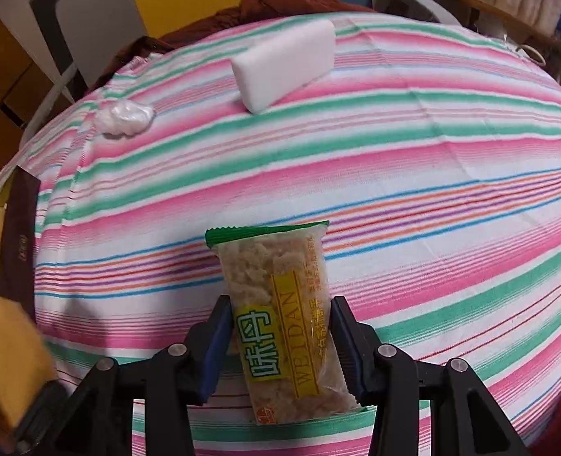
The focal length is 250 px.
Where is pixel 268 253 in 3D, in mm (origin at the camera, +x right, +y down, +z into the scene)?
(-5, 11, 110)

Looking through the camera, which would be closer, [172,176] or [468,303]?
[468,303]

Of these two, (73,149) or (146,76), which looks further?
(146,76)

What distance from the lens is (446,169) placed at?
0.157 m

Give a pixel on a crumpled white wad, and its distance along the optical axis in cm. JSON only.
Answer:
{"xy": [126, 116], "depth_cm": 19.5}

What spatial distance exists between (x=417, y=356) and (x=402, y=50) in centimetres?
30.7

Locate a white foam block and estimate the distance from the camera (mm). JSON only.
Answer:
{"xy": [286, 65], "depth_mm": 176}

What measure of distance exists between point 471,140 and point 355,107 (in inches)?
4.28

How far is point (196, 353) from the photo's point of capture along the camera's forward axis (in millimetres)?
76

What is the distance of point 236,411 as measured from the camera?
0.117 meters

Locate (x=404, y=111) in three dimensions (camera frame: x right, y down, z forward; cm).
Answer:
(10.7, -10.1, 18.3)

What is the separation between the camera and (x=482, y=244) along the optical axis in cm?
13.2

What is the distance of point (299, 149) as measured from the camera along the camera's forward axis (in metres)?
0.181

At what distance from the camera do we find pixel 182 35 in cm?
54.1

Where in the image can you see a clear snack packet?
(286, 317)

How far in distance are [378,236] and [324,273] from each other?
0.187 feet

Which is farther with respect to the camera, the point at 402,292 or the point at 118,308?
the point at 118,308

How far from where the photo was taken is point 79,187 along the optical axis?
7.98 inches

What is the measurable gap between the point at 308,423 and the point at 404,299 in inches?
3.56

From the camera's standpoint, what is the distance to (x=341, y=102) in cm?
19.5
